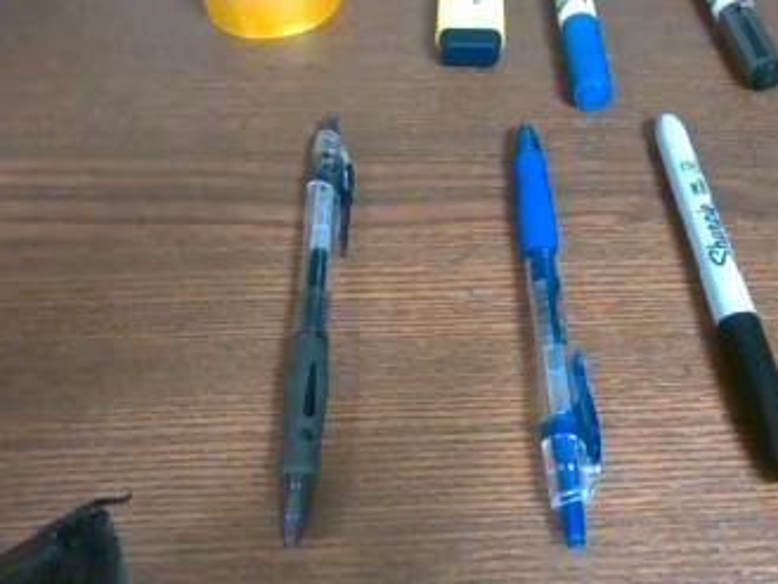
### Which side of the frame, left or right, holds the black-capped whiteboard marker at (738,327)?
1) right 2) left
1) right

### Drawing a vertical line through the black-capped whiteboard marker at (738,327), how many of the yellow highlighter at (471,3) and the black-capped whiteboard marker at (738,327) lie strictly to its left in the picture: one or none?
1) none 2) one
2) one

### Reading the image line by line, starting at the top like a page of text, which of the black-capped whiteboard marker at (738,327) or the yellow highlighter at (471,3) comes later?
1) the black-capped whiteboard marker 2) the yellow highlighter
1) the black-capped whiteboard marker

